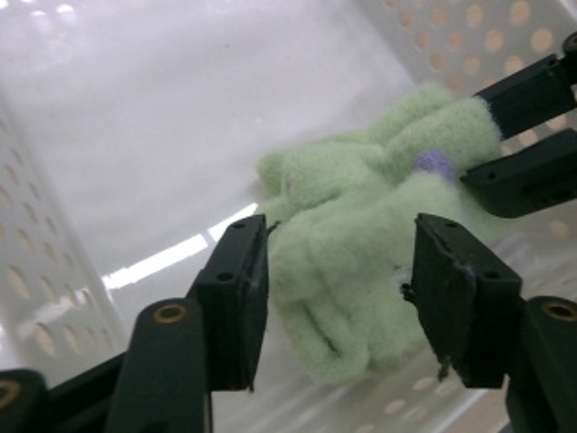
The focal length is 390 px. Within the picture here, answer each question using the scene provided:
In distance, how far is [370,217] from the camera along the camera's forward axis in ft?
0.422

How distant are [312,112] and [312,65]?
0.030 m

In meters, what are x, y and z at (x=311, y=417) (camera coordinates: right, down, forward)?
(0.009, 0.081, 0.157)

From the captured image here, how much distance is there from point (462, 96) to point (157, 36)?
0.524 ft

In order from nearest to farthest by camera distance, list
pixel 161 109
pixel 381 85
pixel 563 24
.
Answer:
pixel 563 24
pixel 161 109
pixel 381 85

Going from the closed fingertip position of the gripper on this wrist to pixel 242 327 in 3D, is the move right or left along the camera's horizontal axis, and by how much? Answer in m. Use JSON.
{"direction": "left", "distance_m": 0.025}

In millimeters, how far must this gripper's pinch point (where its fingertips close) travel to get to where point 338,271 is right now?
20

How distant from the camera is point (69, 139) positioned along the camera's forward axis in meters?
0.177

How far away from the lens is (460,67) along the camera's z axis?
19.3cm

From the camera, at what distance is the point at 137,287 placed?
0.163m

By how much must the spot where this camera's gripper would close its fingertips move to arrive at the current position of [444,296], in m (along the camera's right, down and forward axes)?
(0.015, 0.009, -0.035)

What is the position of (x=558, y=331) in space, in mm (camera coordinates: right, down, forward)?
(42, 18, 58)

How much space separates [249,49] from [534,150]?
0.149m

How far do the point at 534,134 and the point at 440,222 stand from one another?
4.79 inches

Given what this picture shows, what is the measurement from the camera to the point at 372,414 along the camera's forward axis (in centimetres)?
15.1

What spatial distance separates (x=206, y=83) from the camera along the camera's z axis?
199 mm

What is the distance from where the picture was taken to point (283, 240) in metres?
0.122

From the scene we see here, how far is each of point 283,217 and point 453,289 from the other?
86 mm

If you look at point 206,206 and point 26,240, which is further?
point 206,206

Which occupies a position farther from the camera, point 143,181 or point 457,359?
point 143,181

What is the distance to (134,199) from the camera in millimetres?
174

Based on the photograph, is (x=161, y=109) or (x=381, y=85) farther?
(x=381, y=85)

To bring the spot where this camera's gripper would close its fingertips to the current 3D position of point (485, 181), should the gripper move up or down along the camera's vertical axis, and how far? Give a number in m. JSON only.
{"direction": "up", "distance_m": 0.020}

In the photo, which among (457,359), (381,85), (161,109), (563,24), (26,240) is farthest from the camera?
(381,85)

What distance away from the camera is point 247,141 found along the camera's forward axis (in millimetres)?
193

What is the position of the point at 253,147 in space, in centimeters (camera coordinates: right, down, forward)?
(-1.7, -3.4, 19.2)

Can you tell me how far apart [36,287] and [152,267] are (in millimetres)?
62
